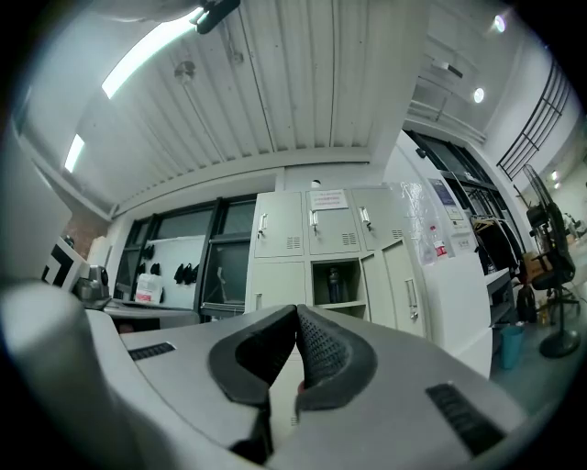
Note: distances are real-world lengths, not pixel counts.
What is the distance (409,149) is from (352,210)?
2.419 metres

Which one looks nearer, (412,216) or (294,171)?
(412,216)

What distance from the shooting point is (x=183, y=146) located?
1.430 m

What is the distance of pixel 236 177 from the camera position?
5.723 feet

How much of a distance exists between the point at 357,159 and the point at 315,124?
0.701 m

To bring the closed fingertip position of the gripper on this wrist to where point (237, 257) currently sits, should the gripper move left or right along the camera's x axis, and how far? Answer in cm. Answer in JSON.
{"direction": "left", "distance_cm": 68.5}

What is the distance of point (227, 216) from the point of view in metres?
1.883

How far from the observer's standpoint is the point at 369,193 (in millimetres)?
837

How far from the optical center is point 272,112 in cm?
126.3

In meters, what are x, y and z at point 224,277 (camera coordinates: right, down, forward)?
(-0.830, 0.485, 1.465)

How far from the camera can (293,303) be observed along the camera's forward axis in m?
0.608

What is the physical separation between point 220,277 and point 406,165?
9.819 ft

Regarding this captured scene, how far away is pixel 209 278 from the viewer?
146.2 cm

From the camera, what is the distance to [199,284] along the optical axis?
1367mm

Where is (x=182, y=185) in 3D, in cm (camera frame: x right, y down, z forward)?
(-179.7, -79.5, 177.6)

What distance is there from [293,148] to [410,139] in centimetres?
249.0

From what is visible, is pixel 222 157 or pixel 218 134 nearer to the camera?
pixel 218 134

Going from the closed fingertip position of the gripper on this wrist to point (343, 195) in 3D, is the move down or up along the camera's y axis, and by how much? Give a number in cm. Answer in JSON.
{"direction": "up", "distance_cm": 31.6}

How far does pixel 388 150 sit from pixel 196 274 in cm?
295.9

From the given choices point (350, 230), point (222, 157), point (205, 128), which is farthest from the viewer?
point (222, 157)

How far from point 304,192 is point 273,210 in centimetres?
23.5

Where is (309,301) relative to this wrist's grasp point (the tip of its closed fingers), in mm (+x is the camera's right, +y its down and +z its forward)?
(70, 250, 496)

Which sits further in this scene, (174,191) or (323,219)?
(174,191)

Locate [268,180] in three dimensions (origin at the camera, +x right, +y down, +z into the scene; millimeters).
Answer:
(-373, -748, 1774)

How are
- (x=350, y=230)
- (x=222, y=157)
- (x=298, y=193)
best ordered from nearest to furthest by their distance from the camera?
(x=350, y=230)
(x=298, y=193)
(x=222, y=157)

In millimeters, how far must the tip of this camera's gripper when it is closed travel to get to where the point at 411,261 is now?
516

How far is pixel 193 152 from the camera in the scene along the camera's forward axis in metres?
1.558
